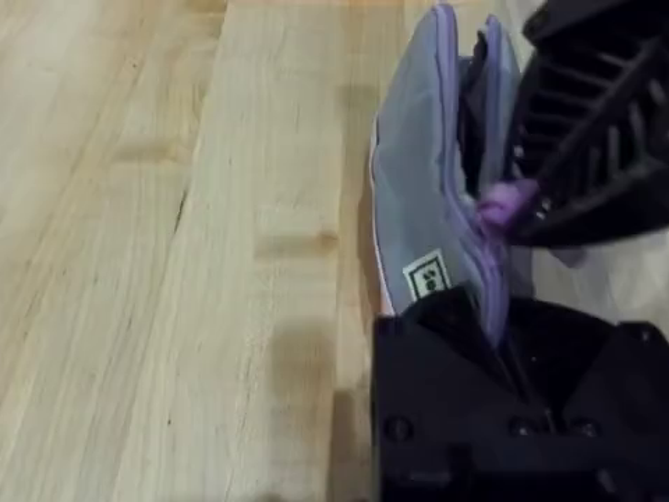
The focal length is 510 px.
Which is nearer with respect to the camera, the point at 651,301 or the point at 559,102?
the point at 559,102

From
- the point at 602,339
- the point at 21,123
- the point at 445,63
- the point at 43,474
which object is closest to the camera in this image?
the point at 602,339

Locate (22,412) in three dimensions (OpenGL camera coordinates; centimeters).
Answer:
(-14.1, -7.3, -23.9)

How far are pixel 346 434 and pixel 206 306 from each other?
0.317 ft

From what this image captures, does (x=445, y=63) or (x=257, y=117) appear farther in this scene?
(x=257, y=117)

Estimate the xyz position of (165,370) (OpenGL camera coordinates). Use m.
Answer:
(-0.082, -0.058, -0.251)

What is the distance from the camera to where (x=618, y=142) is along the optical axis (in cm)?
13.2

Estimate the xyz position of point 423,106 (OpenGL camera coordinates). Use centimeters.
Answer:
(3.7, 6.0, -20.9)

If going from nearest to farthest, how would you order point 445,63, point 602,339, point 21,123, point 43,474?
point 602,339 → point 445,63 → point 43,474 → point 21,123

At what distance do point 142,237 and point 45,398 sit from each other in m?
0.091

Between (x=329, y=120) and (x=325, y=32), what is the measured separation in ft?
0.284

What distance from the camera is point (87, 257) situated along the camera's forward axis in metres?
0.279

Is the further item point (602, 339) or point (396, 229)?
point (396, 229)

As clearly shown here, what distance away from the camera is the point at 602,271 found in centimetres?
29.0

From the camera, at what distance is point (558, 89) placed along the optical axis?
0.512 ft

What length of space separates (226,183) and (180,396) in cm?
12.6

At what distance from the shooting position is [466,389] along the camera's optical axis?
0.135 meters

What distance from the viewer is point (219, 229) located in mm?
291

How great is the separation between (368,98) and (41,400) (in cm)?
25.8

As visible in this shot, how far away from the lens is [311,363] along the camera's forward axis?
0.256 metres

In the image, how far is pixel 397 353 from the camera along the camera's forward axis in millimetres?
148

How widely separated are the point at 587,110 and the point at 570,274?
0.167m

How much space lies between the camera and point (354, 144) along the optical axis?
32.7cm
